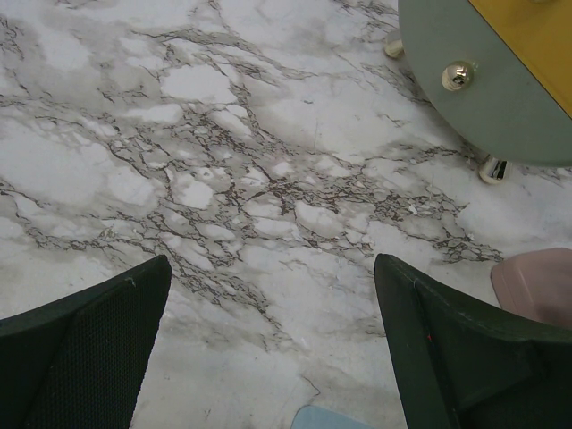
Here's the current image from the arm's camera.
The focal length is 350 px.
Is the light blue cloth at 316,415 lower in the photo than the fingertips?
Yes.
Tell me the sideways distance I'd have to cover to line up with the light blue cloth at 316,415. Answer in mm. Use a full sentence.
To line the gripper up with the light blue cloth at 316,415, it needs to move 24 millimetres to the right.
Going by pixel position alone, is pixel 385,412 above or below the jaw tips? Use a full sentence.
In the picture, pixel 385,412 is below the jaw tips.
